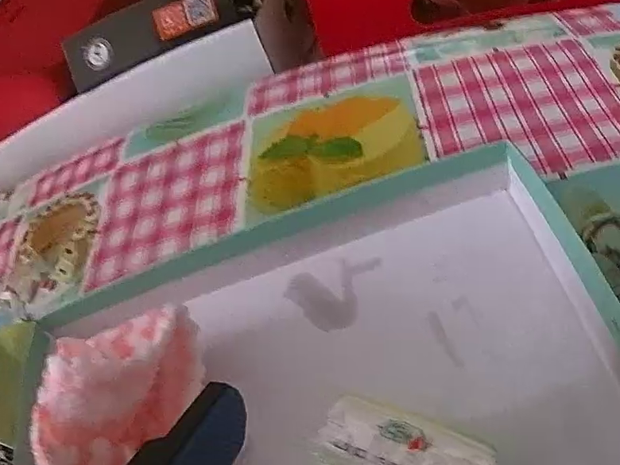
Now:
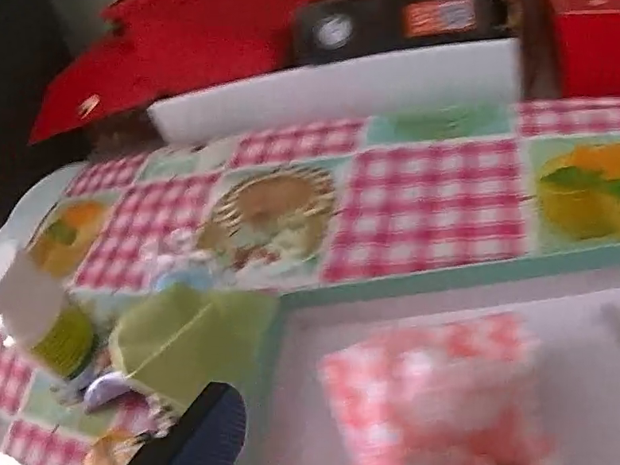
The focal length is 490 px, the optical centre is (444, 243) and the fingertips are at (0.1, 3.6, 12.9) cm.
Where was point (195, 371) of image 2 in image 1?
out of view
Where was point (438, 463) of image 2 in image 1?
[81, 454]
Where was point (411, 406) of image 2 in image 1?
[51, 406]
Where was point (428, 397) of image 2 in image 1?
[60, 396]
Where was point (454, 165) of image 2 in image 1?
[188, 162]
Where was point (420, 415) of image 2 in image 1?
[57, 413]
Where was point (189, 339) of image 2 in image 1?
out of view
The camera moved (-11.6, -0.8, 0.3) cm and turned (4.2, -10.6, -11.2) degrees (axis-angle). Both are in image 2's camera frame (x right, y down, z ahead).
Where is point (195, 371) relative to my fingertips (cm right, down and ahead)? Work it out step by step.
In image 1: out of view, so can't triangulate
Depth by eye ≈ 20.0 cm
Right of the camera ≈ -11.5 cm
Down from the camera ≈ 5.9 cm
From the fingertips = (right, down, depth) - fingertips = (-11.5, 5.9, 20.0) - (0.1, 3.6, 12.9) = (-11.6, 2.3, 7.1) cm
Between the fingers? no
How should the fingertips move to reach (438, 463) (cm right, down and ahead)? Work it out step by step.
In image 1: (81, 454)
Lens distortion: too large to triangulate
Depth by eye ≈ 15.8 cm
Right of the camera ≈ -0.2 cm
Down from the camera ≈ 7.6 cm
From the fingertips = (right, down, depth) - fingertips = (-0.2, 7.6, 15.8) - (0.1, 3.6, 12.9) = (-0.3, 4.0, 2.9) cm
Between the fingers? no
